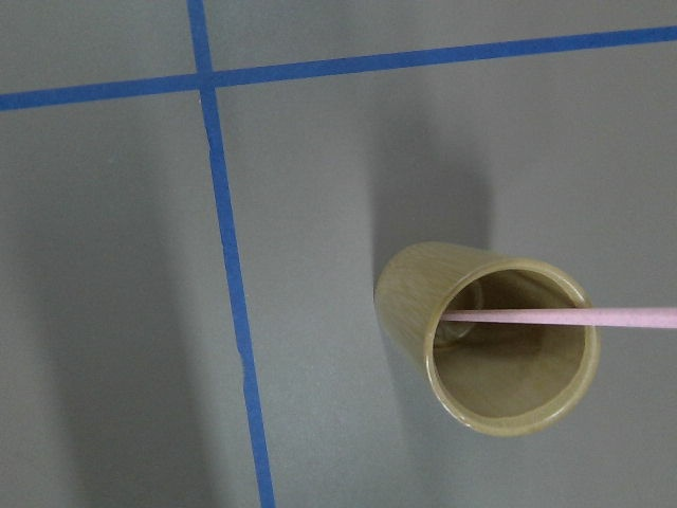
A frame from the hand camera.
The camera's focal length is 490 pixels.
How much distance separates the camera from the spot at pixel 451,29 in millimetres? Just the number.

331

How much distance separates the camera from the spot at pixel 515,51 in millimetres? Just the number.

337

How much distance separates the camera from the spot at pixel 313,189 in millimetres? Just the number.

333

